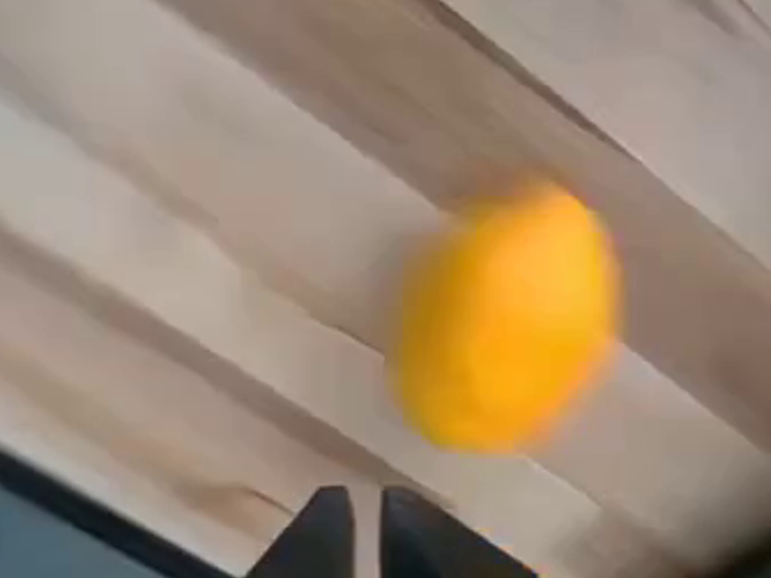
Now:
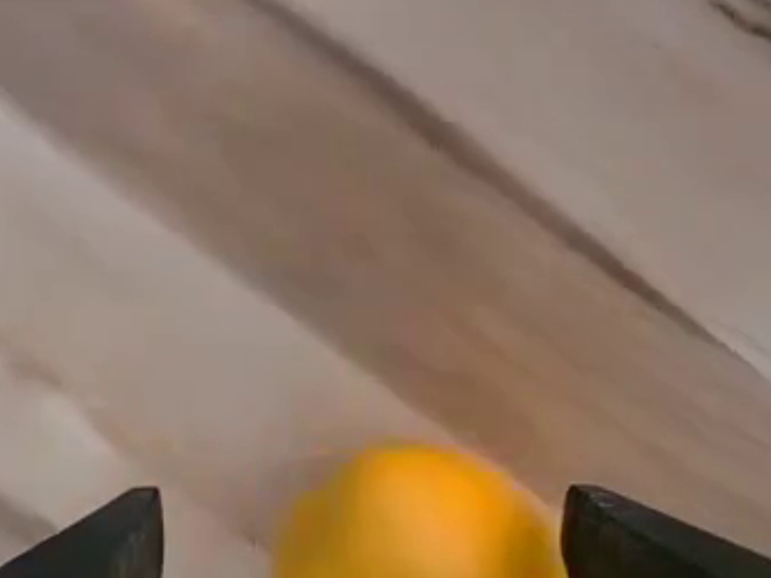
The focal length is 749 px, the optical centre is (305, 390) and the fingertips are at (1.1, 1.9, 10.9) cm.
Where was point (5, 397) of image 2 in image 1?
[166, 234]
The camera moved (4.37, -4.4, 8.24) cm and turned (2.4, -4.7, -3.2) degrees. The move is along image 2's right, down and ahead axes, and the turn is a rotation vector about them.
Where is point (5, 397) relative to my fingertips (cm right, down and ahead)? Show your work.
Match in image 1: (166, 234)
Lens distortion: small
With the camera's turn undone = (166, 234) rotated by (-2.4, 4.7, 3.2) degrees = (237, 262)
Disparity in x = 237 - 5 = 232 px
Pixels from centre = 237 - 305 = -68 px
Depth = (focal length * move right - pixels from centre * move ahead) / disparity = (749 * 4.37 - (-68) * 8.24) / 232 = (3273.13 - (-560.32)) / 232 = 3833.45 / 232 = 16.5 cm
Right of the camera = (x - centre x) * depth / focal length = (5 - 305) * 16.5 / 749 = -6.6 cm
Down from the camera = (y - centre y) * depth / focal length = (397 - 390) * 16.5 / 749 = 0.2 cm
From the fingertips = (right, down, depth) - fingertips = (-6.6, 0.2, 16.5) - (1.1, 1.9, 10.9) = (-7.7, -1.7, 5.6) cm
Between the fingers? no
